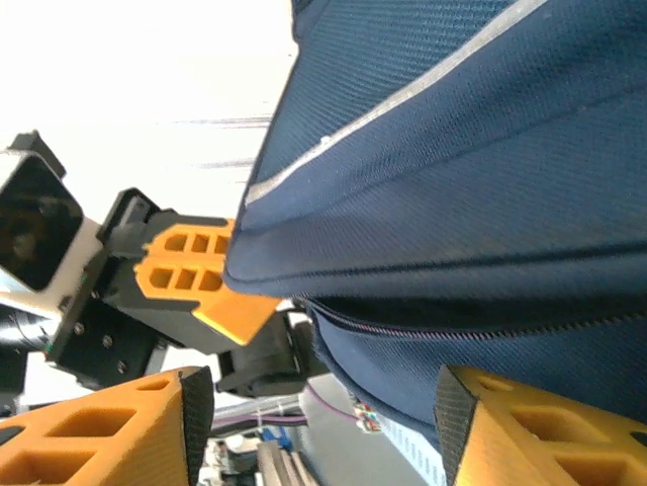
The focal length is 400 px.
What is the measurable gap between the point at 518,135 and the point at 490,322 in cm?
3.8

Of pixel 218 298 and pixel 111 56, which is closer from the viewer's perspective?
pixel 218 298

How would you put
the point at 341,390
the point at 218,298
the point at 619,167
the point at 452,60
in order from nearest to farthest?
the point at 619,167, the point at 452,60, the point at 218,298, the point at 341,390

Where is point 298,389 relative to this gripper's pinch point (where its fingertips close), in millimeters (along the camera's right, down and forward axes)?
(-29, 117, 316)

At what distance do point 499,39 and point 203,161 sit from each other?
0.67m

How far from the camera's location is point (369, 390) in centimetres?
14.0

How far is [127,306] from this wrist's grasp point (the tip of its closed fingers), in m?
0.10

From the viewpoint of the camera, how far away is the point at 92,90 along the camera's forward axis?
61.8cm

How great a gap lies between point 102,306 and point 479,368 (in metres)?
0.15

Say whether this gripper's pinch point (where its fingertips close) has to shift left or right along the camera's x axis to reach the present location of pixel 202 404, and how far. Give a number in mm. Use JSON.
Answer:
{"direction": "left", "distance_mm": 29}

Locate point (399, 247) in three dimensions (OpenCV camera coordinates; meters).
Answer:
(0.015, 0.001, 0.081)

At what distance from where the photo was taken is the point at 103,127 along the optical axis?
630 millimetres

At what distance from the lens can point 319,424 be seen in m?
0.67

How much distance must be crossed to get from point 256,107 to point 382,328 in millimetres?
676

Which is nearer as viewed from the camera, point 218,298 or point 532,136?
point 532,136

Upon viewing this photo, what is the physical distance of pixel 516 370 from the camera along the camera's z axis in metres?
0.09

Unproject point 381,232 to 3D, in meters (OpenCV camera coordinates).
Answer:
(0.013, -0.002, 0.088)

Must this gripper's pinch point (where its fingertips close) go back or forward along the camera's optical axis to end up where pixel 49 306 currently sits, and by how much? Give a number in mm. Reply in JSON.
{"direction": "forward", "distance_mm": 69}

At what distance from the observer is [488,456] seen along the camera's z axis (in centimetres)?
6.7

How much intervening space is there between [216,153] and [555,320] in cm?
68.7

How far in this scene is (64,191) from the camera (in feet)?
0.53

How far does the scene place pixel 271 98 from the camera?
0.72m

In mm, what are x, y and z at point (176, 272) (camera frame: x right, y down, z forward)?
(-62, 13, 165)

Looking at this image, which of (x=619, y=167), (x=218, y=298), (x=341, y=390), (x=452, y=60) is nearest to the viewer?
(x=619, y=167)

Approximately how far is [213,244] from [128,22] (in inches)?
24.77

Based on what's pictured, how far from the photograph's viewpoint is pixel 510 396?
0.07 meters

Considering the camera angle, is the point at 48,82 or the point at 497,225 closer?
the point at 497,225
